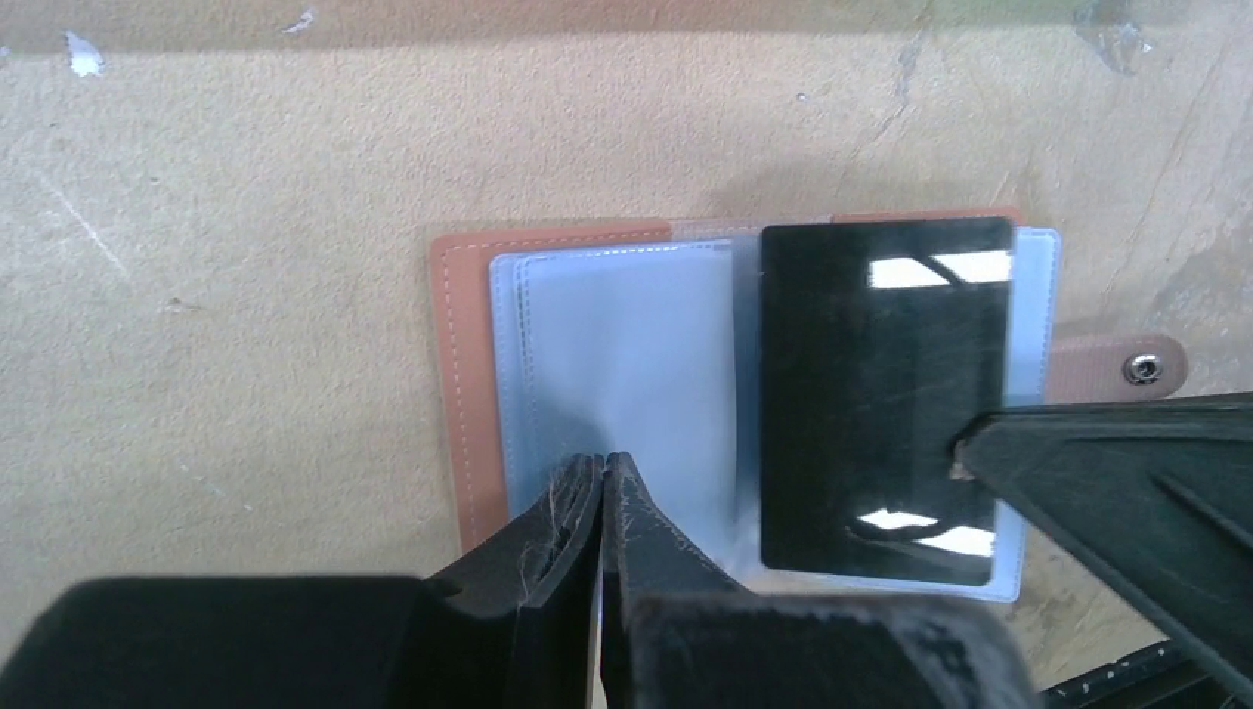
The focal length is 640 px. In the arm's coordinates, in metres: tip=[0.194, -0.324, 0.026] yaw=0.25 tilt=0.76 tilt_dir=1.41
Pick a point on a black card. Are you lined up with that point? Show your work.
Black card: pixel (884, 384)
Going straight down, the gripper lands at: (584, 450)
Error right in the picture ≈ 0.064 m
Error up in the picture ≈ 0.019 m
Picture right, in the arm's axes = (cos(yaw), sin(yaw)) = (cos(0.25), sin(0.25)) = (0.969, 0.247)
Picture up, in the arm's axes = (-sin(yaw), cos(yaw)) = (-0.247, 0.969)
Move = error right * picture right + error up * picture up = 0.064 * (0.969, 0.247) + 0.019 * (-0.247, 0.969) = (0.057, 0.034) m
Goal = tip + move = (0.194, -0.324) + (0.057, 0.034) = (0.251, -0.290) m
Length of the move = sqrt(0.057^2 + 0.034^2) = 0.066 m
Lined up (within 0.02 m)? 0.066 >= 0.02, so no
